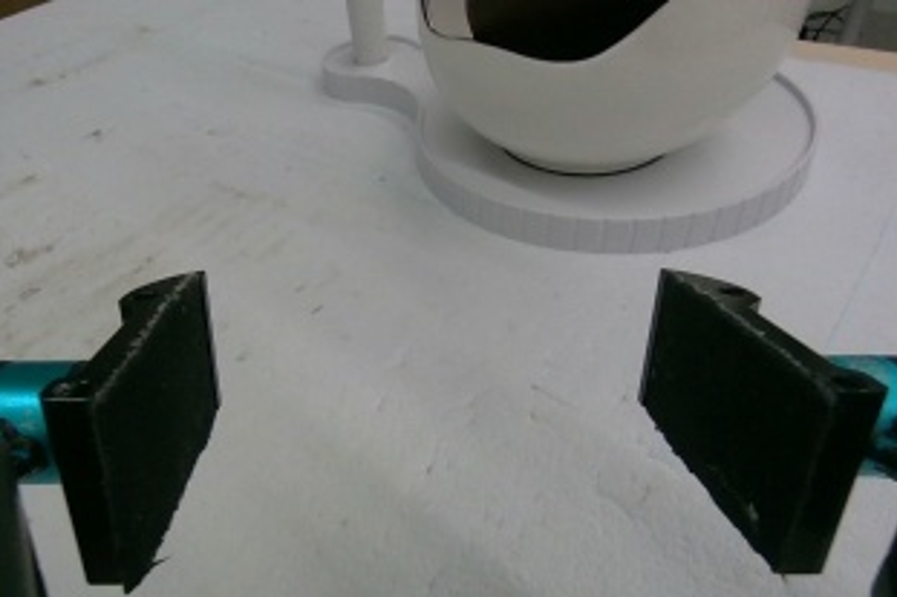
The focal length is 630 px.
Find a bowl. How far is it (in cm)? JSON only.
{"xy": [612, 87], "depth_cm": 19.3}
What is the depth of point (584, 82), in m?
0.193
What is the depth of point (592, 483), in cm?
16.7
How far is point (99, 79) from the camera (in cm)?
42.6
